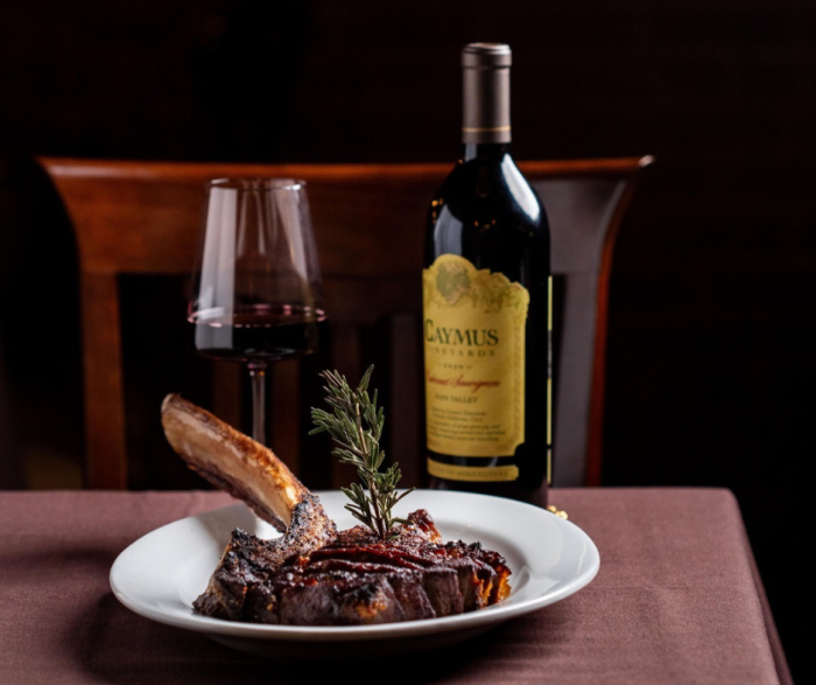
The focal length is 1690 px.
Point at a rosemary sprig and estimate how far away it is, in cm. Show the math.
Pixel: (360, 449)
Endpoints: (337, 372), (386, 538)
Apparent size = √((386 - 337)² + (538 - 372)²) = 173 px
True size ≈ 10.1 cm
Depth = focal length × true size / apparent size = 1690 × 10.1 / 173 = 98.7 cm
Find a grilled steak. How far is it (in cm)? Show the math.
Pixel: (318, 547)
Endpoints: (164, 431), (479, 608)
Apparent size = √((479 - 164)² + (608 - 431)²) = 361 px
True size ≈ 19.0 cm
Depth = focal length × true size / apparent size = 1690 × 19.0 / 361 = 88.9 cm
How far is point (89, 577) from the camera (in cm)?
101.6
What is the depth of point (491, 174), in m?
1.121
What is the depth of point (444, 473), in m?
1.127
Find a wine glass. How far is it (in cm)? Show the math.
Pixel: (255, 279)
Endpoints: (255, 179), (258, 440)
Apparent size = √((258 - 255)² + (440 - 179)²) = 261 px
True size ≈ 18.1 cm
Depth = focal length × true size / apparent size = 1690 × 18.1 / 261 = 117.2 cm
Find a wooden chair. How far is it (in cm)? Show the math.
Pixel: (352, 279)
Endpoints: (82, 274), (604, 298)
Apparent size = √((604 - 82)² + (298 - 274)²) = 523 px
True size ≈ 45.9 cm
Depth = focal length × true size / apparent size = 1690 × 45.9 / 523 = 148.3 cm
